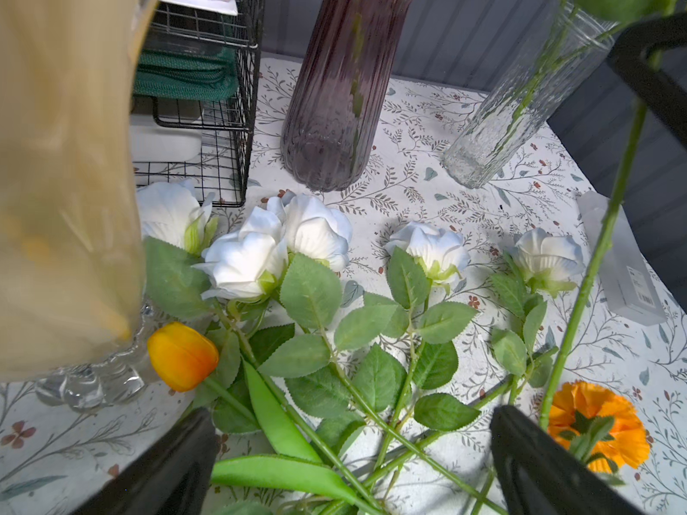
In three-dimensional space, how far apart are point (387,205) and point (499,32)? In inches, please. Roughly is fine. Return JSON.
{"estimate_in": 17}
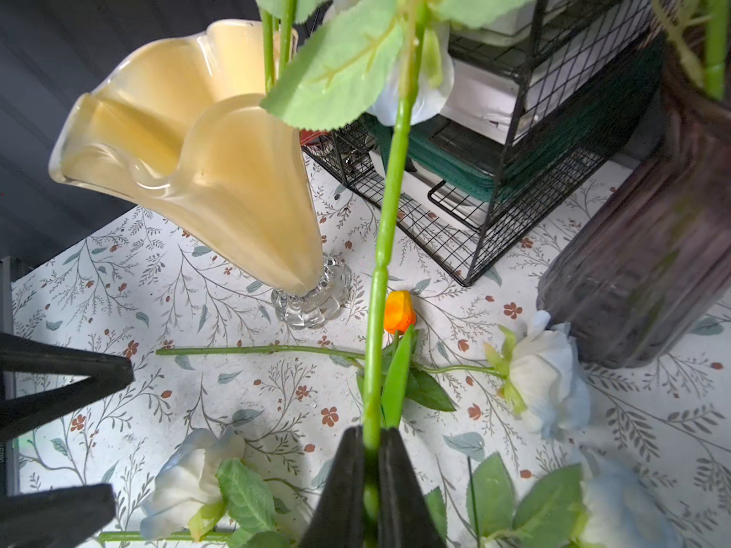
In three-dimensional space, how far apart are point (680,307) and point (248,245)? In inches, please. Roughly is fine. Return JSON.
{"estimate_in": 11}
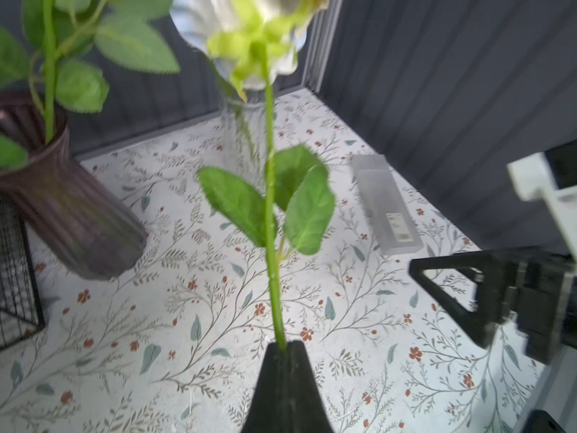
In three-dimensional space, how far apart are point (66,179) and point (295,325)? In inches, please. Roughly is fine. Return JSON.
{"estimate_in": 12}
